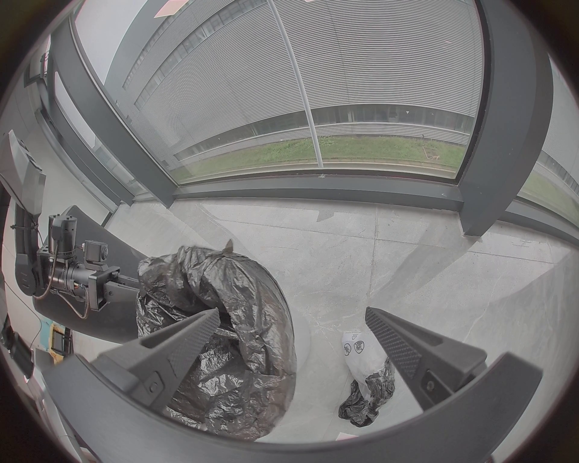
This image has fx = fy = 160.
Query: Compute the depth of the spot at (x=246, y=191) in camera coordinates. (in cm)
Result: approximately 59.7 cm
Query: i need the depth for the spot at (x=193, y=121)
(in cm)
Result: approximately 46.4 cm
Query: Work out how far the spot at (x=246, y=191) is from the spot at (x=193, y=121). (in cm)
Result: approximately 35.4 cm
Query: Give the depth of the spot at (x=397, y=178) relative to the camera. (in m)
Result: approximately 0.385 m
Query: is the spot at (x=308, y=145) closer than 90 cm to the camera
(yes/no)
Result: yes
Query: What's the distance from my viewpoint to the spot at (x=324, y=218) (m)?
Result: approximately 0.453 m
